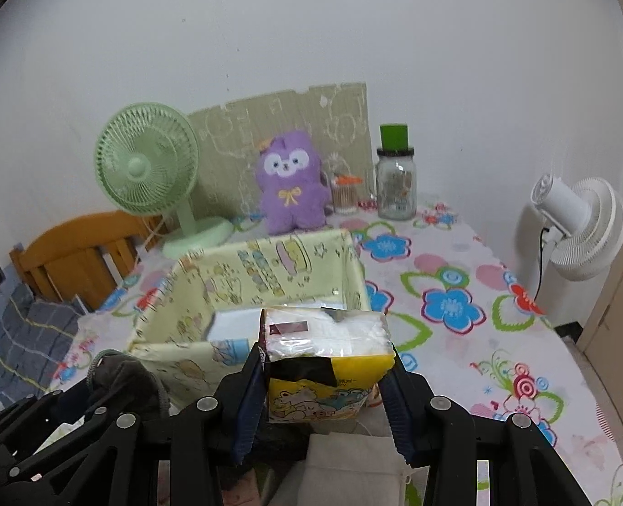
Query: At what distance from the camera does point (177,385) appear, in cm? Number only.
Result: 19.4
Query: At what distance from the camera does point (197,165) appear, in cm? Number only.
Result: 44.8
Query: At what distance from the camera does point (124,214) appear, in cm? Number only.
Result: 64.3
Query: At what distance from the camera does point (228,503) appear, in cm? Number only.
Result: 12.4
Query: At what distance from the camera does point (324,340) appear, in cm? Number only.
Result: 9.2
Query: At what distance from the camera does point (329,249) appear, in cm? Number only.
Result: 30.2
